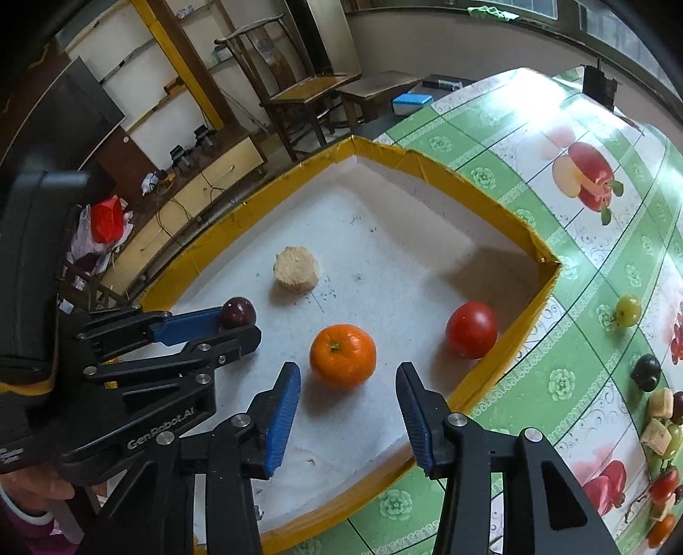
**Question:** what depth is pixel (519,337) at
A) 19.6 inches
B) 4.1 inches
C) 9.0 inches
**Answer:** B) 4.1 inches

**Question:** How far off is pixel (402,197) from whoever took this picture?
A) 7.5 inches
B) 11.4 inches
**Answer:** A) 7.5 inches

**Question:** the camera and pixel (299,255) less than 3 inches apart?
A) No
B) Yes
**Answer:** A) No

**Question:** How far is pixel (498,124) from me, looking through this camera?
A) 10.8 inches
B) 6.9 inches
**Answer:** B) 6.9 inches

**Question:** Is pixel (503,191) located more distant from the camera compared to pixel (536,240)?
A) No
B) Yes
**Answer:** B) Yes

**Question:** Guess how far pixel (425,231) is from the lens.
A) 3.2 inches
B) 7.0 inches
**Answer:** B) 7.0 inches

